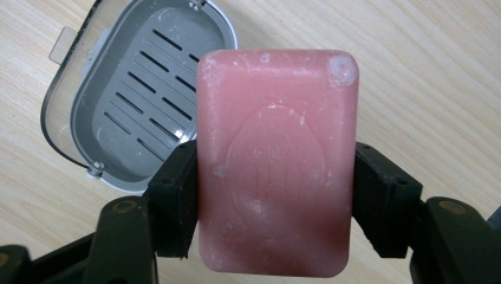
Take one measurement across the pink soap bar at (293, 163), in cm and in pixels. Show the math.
Real size ≈ 4.9 cm
Edges: (199, 163), (353, 163)
Size in pixels = 353 − 199 = 154 px
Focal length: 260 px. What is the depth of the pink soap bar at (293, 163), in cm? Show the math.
Distance from the camera = focal length × real size / size in pixels = 260 × 4.9 / 154 = 8.3 cm
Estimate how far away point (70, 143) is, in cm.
16.7
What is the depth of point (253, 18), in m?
0.196
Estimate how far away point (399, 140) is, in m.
0.216
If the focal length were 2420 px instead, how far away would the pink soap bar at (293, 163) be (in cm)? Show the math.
Distance from the camera = focal length × real size / size in pixels = 2420 × 4.9 / 154 = 77.0 cm
